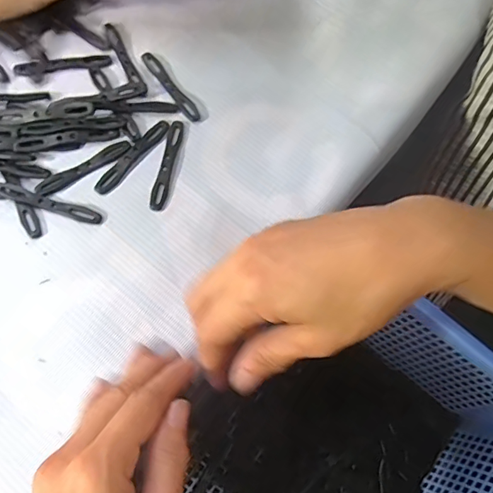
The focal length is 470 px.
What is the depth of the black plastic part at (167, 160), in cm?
31.1
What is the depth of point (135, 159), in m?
0.309
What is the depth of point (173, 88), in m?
0.328
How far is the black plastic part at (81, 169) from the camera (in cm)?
30.7
